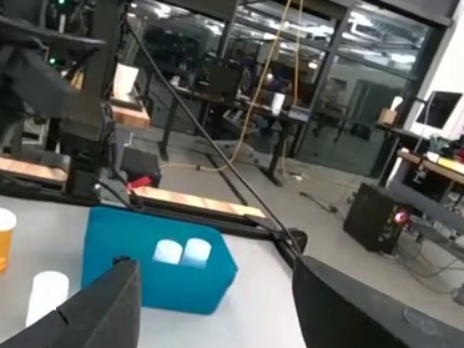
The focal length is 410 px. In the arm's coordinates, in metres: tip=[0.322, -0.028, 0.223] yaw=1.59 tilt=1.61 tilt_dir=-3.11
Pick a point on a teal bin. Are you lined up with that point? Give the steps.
Teal bin: at (167, 273)
Going straight down, the gripper lands: below the image
Offset right in the image ≈ 0.010 m
Offset up in the image ≈ 0.339 m
Image right, in the arm's axes = (cos(yaw), sin(yaw)) = (cos(1.59), sin(1.59)) = (-0.019, 1.000)
Image up, in the arm's axes = (-sin(yaw), cos(yaw)) = (-1.000, -0.019)
Move = offset right × image right + offset up × image up = 0.010 × (-0.019, 1.000) + 0.339 × (-1.000, -0.019) = (-0.339, 0.004) m
New position = tip + move = (0.322, -0.028) + (-0.339, 0.004) = (-0.017, -0.024) m
Length of the move = √((-0.339)² + 0.004²) = 0.339 m
Lined up (within 0.02 m)? 0.339 ≥ 0.02, so no
